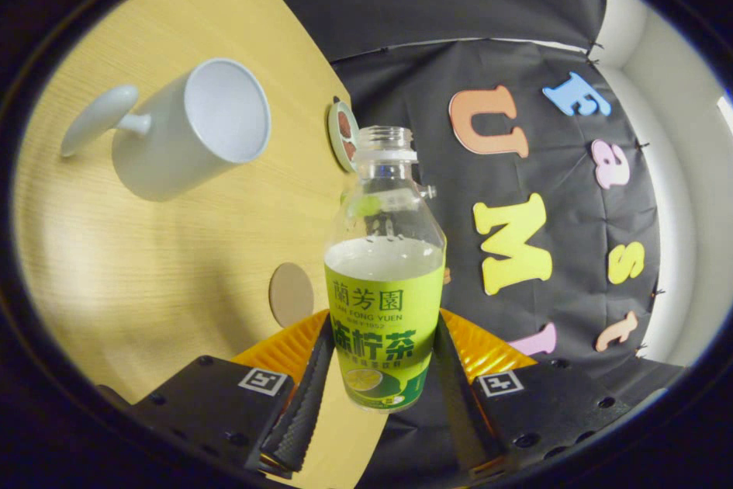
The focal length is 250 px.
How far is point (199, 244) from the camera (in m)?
0.20
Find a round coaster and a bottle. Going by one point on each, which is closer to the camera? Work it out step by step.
Round coaster: at (292, 292), depth ~ 34.1 cm
Bottle: at (385, 247), depth ~ 11.0 cm
Depths: 11.0 < 34.1
Answer: bottle
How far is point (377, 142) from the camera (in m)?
0.12
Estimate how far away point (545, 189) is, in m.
0.76
